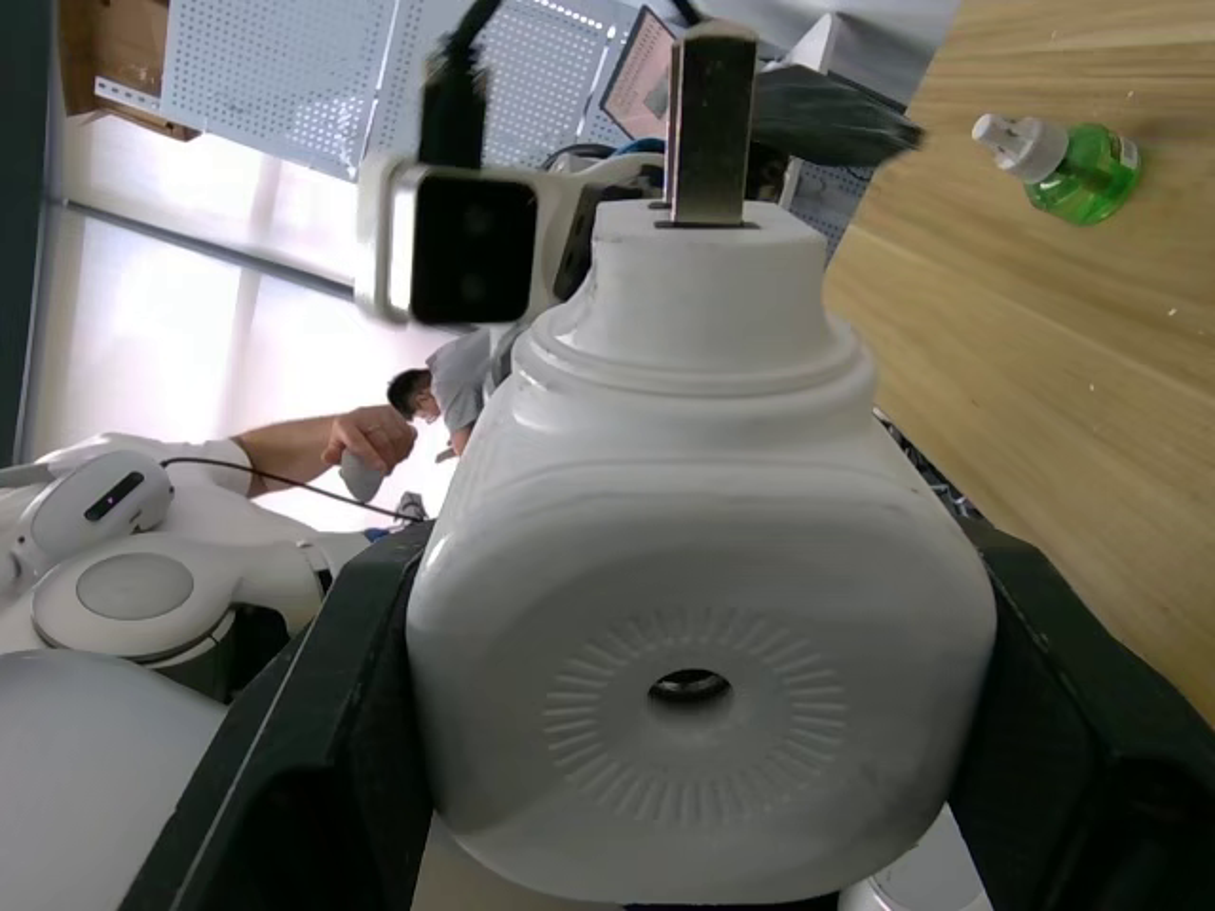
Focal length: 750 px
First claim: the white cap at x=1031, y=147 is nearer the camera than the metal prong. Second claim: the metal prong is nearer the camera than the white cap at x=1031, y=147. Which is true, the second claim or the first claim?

the second claim

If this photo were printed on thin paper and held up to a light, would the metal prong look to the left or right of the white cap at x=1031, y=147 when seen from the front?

left

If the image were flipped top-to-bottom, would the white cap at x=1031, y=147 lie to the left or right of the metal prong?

right

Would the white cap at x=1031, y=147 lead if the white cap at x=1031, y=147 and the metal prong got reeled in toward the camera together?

no

